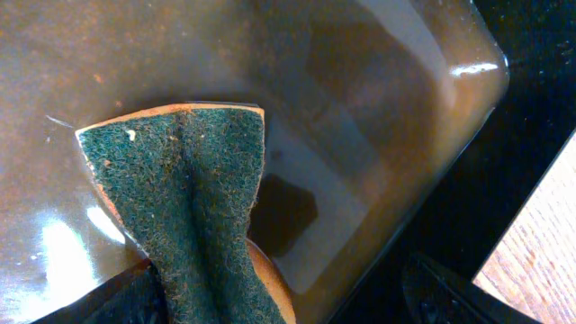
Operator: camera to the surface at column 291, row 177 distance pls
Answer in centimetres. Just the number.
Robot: 12.3
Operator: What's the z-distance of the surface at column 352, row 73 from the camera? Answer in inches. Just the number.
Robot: 5.0
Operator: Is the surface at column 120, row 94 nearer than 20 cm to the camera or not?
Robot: yes
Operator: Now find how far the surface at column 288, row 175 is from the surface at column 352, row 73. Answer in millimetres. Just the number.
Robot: 52
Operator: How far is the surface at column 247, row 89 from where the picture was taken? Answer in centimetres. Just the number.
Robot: 11.3
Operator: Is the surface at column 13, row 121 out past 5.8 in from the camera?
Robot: no
